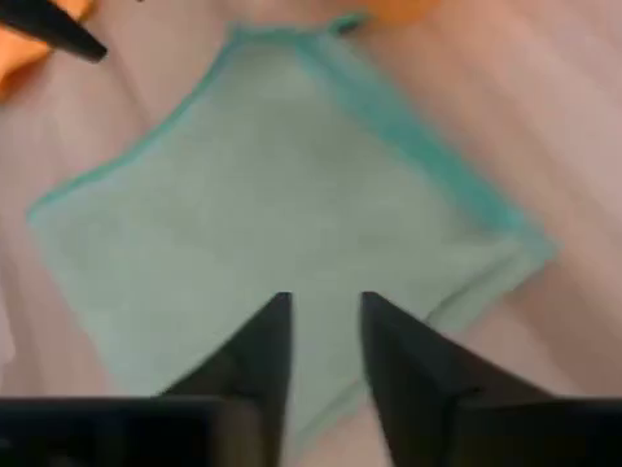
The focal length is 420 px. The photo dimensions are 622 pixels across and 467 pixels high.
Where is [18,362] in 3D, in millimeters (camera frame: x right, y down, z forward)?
(-177, 78, 245)

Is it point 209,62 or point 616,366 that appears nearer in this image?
point 616,366

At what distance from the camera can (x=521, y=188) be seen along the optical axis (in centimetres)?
19.0

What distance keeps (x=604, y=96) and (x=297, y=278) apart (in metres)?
0.160

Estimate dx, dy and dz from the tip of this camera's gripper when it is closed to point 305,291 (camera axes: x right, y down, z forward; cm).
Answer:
(-0.9, 0.9, 9.7)

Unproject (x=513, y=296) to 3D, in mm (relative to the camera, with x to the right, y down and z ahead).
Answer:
(85, 26, 180)

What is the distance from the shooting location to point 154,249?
236 mm

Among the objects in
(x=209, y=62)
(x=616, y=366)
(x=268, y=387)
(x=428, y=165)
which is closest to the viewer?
(x=268, y=387)

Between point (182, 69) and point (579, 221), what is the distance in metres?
0.234

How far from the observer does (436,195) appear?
7.86 inches

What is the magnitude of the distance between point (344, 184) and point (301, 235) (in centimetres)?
3.3

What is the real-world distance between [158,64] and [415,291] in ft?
0.709

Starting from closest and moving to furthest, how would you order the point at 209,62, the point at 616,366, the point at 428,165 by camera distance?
the point at 616,366, the point at 428,165, the point at 209,62

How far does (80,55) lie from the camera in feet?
0.466

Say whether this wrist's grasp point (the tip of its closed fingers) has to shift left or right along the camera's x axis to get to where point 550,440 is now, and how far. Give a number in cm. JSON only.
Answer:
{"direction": "right", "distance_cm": 1.8}

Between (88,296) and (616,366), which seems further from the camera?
(88,296)

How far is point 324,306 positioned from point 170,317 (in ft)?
0.280

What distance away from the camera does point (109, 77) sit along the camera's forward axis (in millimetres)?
283

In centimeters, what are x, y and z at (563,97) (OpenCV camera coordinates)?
(11.4, -6.1, 19.4)

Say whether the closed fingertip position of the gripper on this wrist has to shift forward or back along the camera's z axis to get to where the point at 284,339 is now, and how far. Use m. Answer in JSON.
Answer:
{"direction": "back", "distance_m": 0.028}

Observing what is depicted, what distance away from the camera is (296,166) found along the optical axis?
0.224 m

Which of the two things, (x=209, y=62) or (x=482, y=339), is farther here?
(x=209, y=62)

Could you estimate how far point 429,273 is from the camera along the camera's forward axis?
0.629 feet

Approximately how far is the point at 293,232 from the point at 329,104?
0.073 metres

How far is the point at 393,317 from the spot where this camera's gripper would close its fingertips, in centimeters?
2.2

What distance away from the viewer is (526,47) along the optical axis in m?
0.205

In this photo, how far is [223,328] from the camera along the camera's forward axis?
0.213 metres
